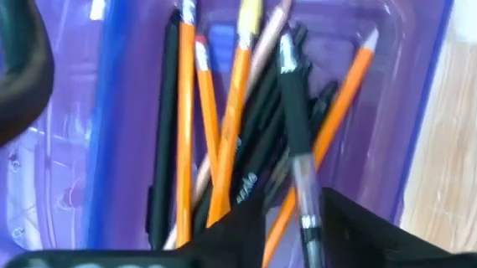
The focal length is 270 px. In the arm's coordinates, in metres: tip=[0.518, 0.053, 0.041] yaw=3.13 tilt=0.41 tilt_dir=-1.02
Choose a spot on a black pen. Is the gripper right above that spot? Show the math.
Black pen: pixel (289, 80)
Spot straight below the gripper: (299, 195)
Error right in the picture ≈ -0.004 m
Error up in the picture ≈ 0.053 m
Picture right, in the arm's axes = (cos(yaw), sin(yaw)) = (cos(3.13), sin(3.13)) = (-1.000, 0.012)
Picture up, in the arm's axes = (-sin(yaw), cos(yaw)) = (-0.012, -1.000)
Move = error right × picture right + error up × picture up = -0.004 × (-1.000, 0.012) + 0.053 × (-0.012, -1.000) = (0.003, -0.053) m
New position = tip + move = (0.518, 0.053) + (0.003, -0.053) = (0.521, 0.000) m
Length of the move = √(0.003² + (-0.053)²) = 0.053 m
Lined up (within 0.02 m)? 0.053 ≥ 0.02, so no
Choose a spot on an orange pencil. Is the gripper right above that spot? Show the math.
Orange pencil: pixel (365, 53)
Spot straight below the gripper: (299, 195)
Error right in the picture ≈ 0.030 m
Error up in the picture ≈ 0.065 m
Picture right, in the arm's axes = (cos(yaw), sin(yaw)) = (cos(3.13), sin(3.13)) = (-1.000, 0.012)
Picture up, in the arm's axes = (-sin(yaw), cos(yaw)) = (-0.012, -1.000)
Move = error right × picture right + error up × picture up = 0.030 × (-1.000, 0.012) + 0.065 × (-0.012, -1.000) = (-0.031, -0.065) m
New position = tip + move = (0.518, 0.053) + (-0.031, -0.065) = (0.487, -0.012) m
Length of the move = √((-0.031)² + (-0.065)²) = 0.072 m
Lined up (within 0.02 m)? 0.072 ≥ 0.02, so no
